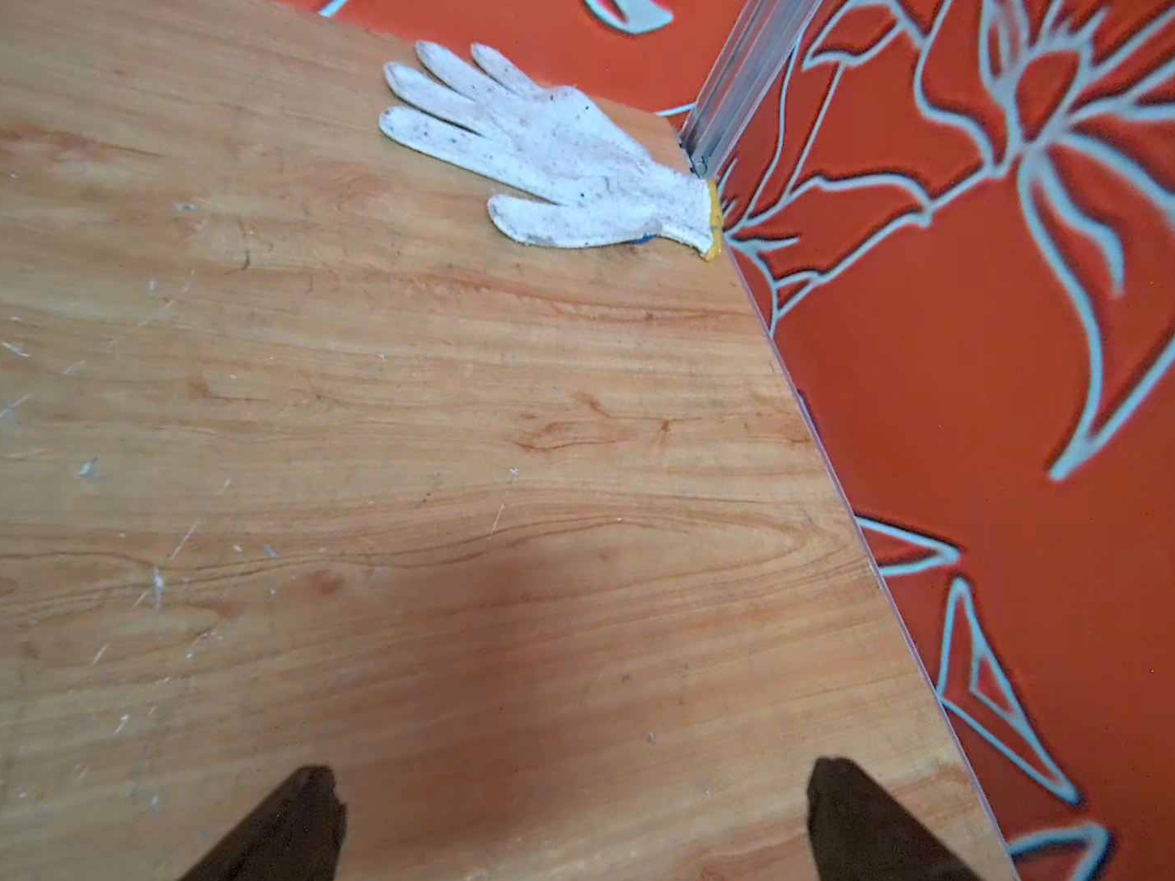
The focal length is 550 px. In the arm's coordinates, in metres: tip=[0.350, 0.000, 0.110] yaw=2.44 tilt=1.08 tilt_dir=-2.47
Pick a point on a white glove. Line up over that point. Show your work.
White glove: at (552, 162)
Spot straight below the gripper: (469, 821)
Offset right in the image ≈ 0.011 m
Offset up in the image ≈ 0.335 m
Image right, in the arm's axes = (cos(yaw), sin(yaw)) = (cos(2.44), sin(2.44)) = (-0.764, 0.645)
Image up, in the arm's axes = (-sin(yaw), cos(yaw)) = (-0.645, -0.764)
Move = offset right × image right + offset up × image up = 0.011 × (-0.764, 0.645) + 0.335 × (-0.645, -0.764) = (-0.224, -0.249) m
Target = tip + move = (0.350, 0.000) + (-0.224, -0.249) = (0.126, -0.249) m
Distance to move = √((-0.224)² + (-0.249)²) = 0.335 m
Already lined up (within 0.02 m)? 0.335 ≥ 0.02, so no
